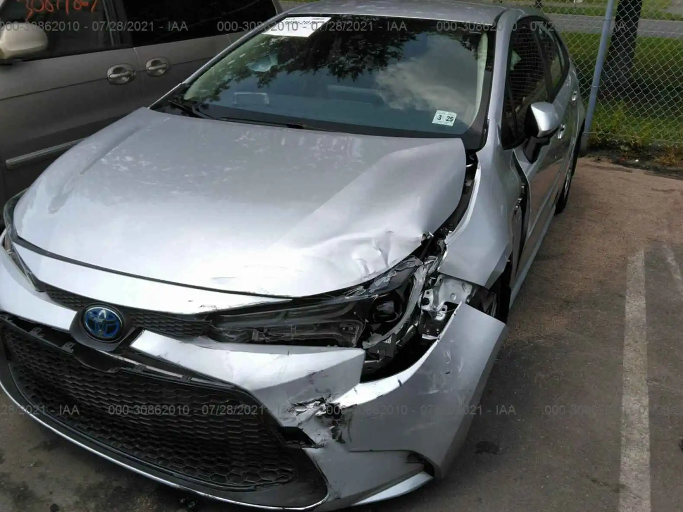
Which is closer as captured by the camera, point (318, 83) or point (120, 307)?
point (120, 307)

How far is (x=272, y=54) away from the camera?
3.75m

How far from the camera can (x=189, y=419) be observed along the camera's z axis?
2.21 metres

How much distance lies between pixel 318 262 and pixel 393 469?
74 centimetres

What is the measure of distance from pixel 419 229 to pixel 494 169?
708mm

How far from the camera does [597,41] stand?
818 cm

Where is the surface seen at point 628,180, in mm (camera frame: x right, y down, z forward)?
(2702, -712, 6573)

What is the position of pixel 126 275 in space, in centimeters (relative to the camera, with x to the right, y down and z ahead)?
(-70, 6, 220)

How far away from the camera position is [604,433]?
3.01 meters

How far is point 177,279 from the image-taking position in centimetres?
217

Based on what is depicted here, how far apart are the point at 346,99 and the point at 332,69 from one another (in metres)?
0.27

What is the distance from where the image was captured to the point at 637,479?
2755 millimetres

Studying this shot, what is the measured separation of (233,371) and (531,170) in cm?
202

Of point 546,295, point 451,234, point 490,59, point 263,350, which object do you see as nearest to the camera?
point 263,350

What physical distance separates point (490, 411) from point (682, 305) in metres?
1.80

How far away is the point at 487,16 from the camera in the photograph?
12.1 ft

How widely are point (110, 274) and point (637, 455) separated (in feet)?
7.29

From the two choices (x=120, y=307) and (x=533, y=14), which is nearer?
(x=120, y=307)

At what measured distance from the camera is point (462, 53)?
3.46 meters

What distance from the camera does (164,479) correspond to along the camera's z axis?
2.32m

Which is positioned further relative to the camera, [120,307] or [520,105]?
[520,105]

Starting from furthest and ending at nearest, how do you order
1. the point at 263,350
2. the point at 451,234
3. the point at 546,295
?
the point at 546,295
the point at 451,234
the point at 263,350

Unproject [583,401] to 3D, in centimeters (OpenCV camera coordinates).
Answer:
(111, 67, 321)
